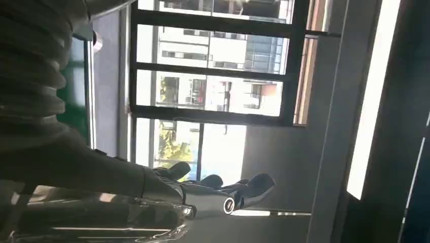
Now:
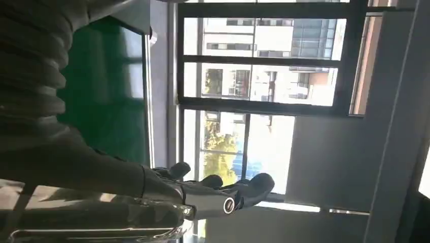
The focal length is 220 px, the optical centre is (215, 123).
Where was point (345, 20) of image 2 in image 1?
[288, 39]
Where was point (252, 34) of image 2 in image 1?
[207, 45]
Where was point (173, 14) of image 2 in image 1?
[125, 20]
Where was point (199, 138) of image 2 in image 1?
[153, 147]
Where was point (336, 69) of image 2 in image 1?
[282, 83]
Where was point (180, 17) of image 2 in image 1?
[133, 24]
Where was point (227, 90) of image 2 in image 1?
[184, 99]
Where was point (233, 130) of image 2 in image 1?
[189, 138]
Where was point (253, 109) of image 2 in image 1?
[207, 118]
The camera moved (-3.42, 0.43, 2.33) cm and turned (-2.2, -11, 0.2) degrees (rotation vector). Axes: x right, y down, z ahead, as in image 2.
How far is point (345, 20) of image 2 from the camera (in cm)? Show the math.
Match in image 1: (288, 39)
Lens distortion: small
Without the rotation = (288, 39) rotated by (2.2, 11, -0.2) degrees = (340, 21)
Shift in x = 340 − 345 = -5 px, too small to triangulate
Depth by eye ≈ 233.0 cm
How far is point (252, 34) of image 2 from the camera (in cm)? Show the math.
Match in image 1: (207, 45)
Lens distortion: small
Without the rotation = (207, 45) rotated by (2.2, 11, -0.2) degrees = (249, 34)
Shift in x = 249 − 252 = -3 px, too small to triangulate
Depth by eye ≈ 262.2 cm
